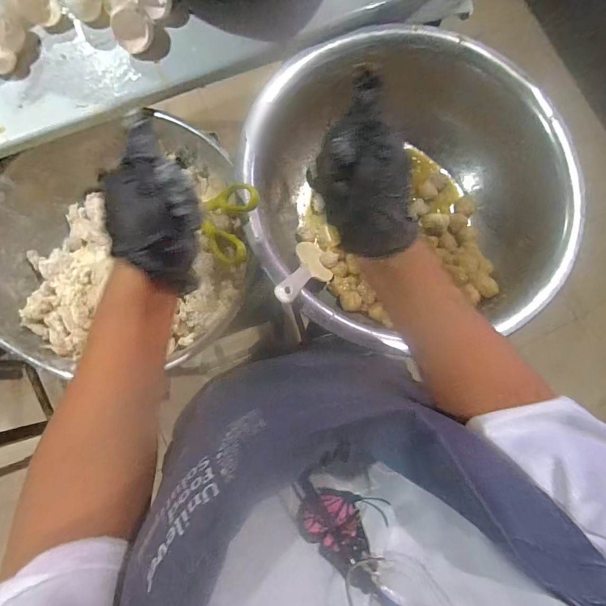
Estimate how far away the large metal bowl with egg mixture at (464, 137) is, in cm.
47.1
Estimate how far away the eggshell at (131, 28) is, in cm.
38.2
